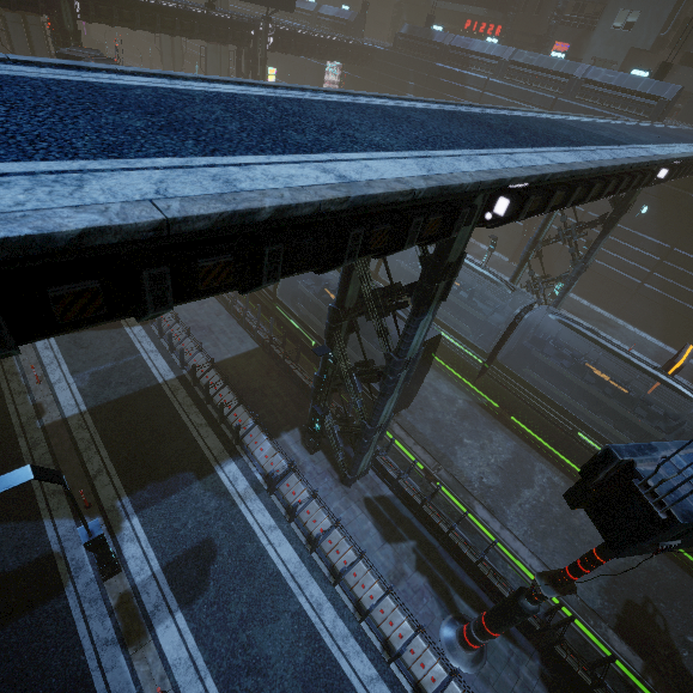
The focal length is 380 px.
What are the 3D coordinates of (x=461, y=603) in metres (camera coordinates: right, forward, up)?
(3.66, 12.42, -8.24)

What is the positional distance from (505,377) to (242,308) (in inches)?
536

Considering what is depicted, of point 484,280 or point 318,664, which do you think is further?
point 484,280

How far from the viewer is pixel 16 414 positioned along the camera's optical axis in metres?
13.9

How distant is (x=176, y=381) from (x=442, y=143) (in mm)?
14686

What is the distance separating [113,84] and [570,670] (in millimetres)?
17008

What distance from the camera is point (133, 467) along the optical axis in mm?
13370

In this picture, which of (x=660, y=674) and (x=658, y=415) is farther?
(x=658, y=415)

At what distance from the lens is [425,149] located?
17.9 feet

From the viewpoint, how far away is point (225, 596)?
36.5 feet

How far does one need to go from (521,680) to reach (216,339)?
17.2 metres

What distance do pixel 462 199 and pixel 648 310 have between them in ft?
95.0

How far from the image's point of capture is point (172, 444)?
14347 millimetres

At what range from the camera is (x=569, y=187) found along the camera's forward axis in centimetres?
1006

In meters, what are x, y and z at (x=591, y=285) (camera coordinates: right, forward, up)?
(19.35, 30.94, 4.81)

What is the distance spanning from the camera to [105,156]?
2951 millimetres

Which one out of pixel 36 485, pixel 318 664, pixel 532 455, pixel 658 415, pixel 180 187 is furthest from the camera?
pixel 532 455

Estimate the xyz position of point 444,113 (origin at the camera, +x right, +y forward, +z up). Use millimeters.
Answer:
(2209, 8722, 5275)

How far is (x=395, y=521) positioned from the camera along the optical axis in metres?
14.0

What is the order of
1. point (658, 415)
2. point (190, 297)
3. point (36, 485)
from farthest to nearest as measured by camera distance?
point (658, 415) → point (36, 485) → point (190, 297)

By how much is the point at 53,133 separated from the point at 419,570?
14336mm

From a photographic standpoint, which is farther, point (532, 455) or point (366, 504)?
point (532, 455)

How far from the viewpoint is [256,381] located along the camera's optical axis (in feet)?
57.8
